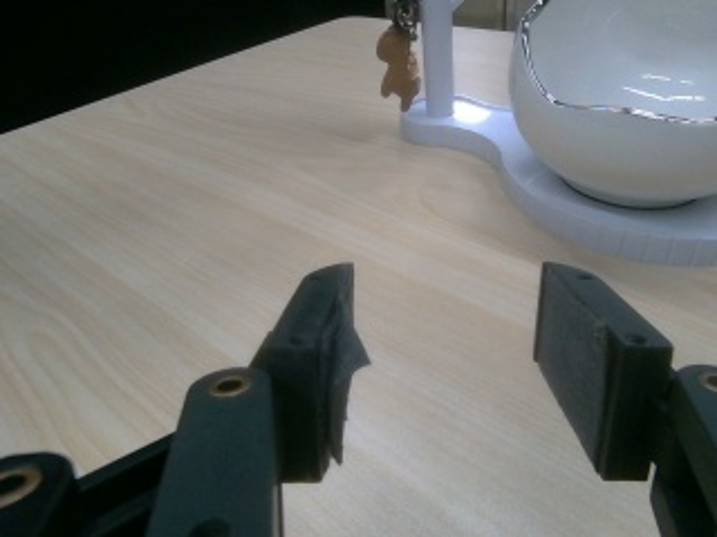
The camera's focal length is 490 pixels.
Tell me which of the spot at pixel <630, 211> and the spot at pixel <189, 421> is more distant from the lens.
The spot at pixel <630, 211>.
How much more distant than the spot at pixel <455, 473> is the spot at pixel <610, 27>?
90 millimeters.
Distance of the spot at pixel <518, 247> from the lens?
237 millimeters.
